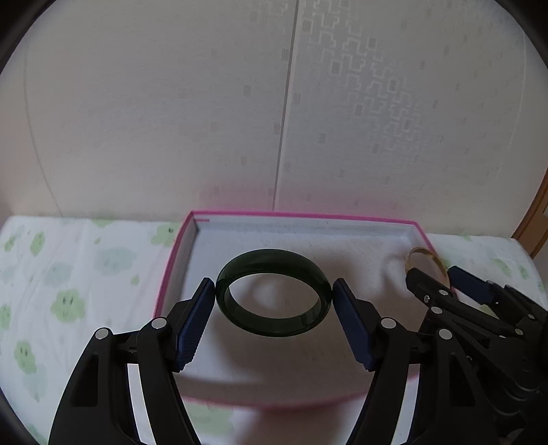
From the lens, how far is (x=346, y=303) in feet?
0.296

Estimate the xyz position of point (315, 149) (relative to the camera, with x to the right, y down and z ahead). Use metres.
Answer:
(0.043, -0.080, 0.199)

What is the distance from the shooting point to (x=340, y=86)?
0.153m

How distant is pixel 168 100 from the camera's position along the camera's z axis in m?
0.153

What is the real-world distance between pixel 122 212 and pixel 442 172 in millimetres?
441

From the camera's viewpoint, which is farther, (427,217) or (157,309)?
(427,217)

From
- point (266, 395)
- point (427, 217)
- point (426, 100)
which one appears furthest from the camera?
point (427, 217)

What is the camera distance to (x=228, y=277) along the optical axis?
0.343 feet

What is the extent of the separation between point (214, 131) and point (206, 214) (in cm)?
8.9

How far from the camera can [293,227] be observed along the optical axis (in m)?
0.237

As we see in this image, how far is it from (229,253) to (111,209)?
7.46 inches

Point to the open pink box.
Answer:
(177, 253)

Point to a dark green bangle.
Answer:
(274, 257)

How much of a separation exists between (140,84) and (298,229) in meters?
0.232

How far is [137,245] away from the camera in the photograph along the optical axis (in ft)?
0.691

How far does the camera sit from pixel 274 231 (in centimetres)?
24.0

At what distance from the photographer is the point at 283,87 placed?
0.511 ft

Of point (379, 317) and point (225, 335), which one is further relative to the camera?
point (225, 335)

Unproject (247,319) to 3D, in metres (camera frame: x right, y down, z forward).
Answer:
(-0.016, 0.055, 0.120)
